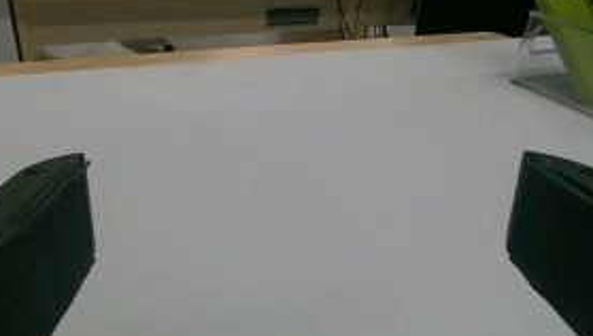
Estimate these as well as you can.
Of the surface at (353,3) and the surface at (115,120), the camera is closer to the surface at (115,120).
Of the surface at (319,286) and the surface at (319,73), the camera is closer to the surface at (319,286).
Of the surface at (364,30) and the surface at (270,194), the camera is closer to the surface at (270,194).
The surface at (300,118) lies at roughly 37.1 cm from the camera.
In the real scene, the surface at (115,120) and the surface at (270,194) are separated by 14.2 cm, point to point.
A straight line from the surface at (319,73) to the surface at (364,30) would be 145.1 cm long.
